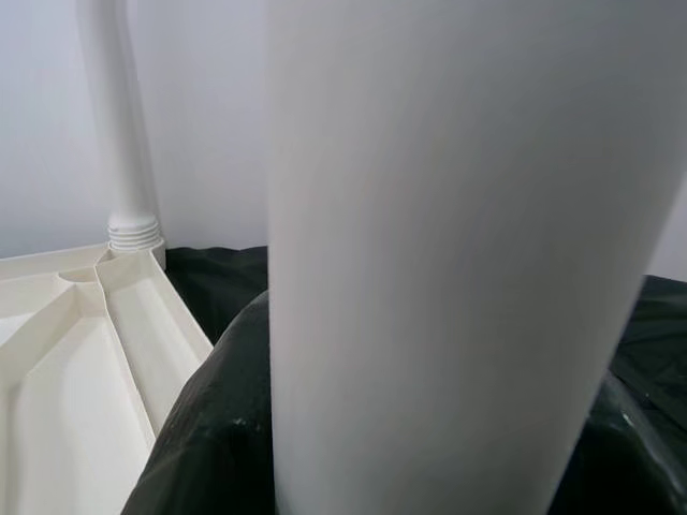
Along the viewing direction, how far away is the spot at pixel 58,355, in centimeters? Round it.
34 cm
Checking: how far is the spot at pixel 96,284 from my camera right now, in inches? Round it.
16 in
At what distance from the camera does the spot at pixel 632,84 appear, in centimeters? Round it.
4 cm
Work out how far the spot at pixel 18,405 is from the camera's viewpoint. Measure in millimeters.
290 mm
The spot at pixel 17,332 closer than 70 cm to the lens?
Yes
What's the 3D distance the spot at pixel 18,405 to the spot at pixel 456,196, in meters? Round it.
0.35 m
